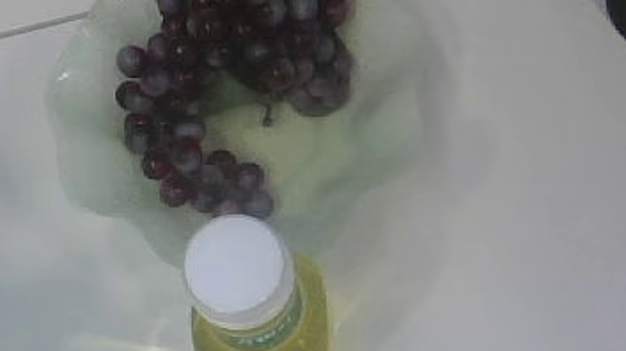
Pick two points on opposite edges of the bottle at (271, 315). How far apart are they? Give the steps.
True size: about 6.0 cm
Edge pixels: (192, 327), (327, 308)
Size in pixels = sqrt((327 - 192)^2 + (327 - 308)^2) = 136 px
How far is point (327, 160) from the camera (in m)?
0.55
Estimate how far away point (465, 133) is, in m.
0.55
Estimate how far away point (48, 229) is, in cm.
56.1
